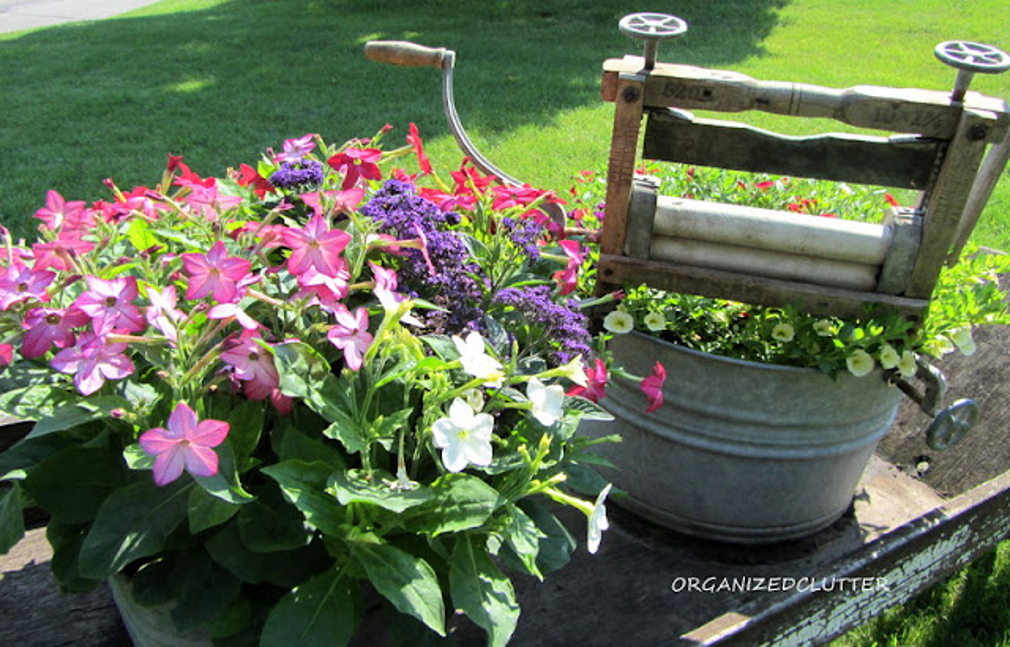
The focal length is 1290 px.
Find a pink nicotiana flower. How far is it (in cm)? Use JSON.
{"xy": [183, 445], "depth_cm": 98.6}
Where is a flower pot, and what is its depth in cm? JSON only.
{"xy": [739, 444], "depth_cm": 142.9}
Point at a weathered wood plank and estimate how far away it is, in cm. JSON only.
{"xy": [805, 98], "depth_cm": 129.6}
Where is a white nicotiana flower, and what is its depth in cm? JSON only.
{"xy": [463, 437], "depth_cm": 103.1}
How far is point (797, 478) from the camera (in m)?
1.456
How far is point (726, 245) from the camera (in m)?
1.358
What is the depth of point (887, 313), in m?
1.355
